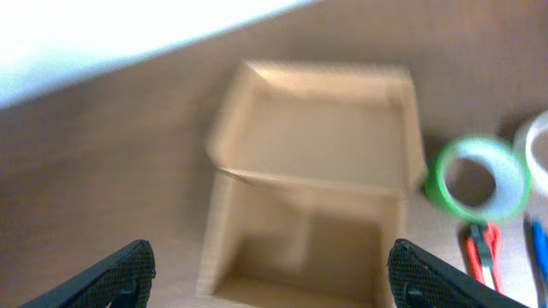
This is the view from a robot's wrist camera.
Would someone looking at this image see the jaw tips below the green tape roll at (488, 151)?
Yep.
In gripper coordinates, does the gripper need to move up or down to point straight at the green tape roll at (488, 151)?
down
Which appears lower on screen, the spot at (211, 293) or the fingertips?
The spot at (211, 293).
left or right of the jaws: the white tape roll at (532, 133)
right
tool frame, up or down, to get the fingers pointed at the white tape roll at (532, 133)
down
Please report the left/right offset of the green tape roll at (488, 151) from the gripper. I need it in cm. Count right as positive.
25
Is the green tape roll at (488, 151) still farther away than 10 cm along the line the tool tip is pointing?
Yep.
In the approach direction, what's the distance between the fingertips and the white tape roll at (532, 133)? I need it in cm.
24
